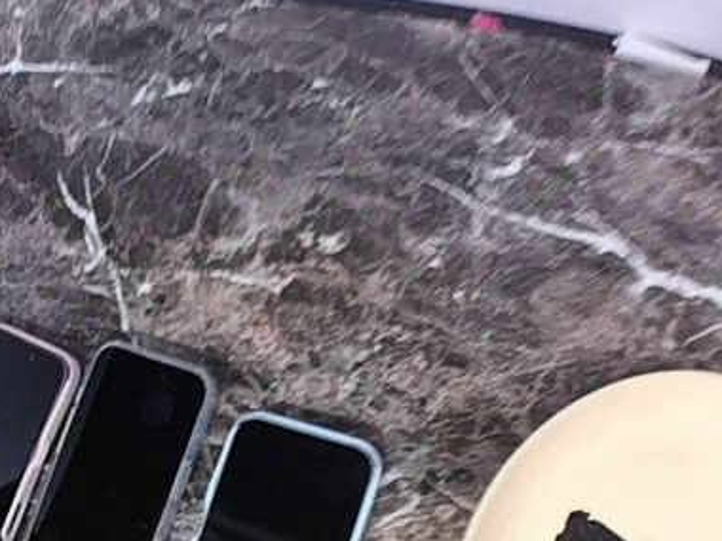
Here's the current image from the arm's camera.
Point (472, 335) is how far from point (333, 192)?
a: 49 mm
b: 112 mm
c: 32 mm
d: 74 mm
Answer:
b
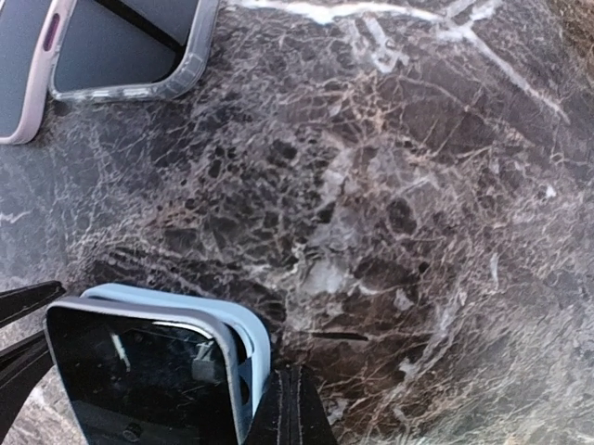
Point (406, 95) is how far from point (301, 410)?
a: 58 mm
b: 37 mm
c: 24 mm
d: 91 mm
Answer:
d
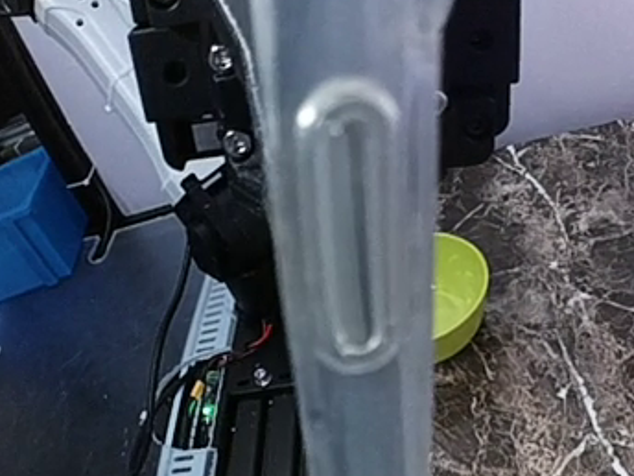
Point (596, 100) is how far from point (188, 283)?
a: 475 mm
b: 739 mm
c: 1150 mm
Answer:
a
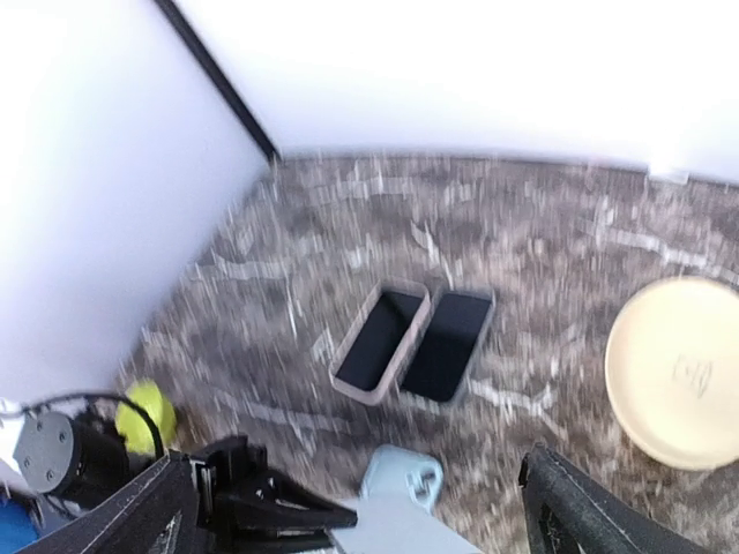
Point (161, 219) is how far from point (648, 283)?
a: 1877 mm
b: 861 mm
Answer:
b
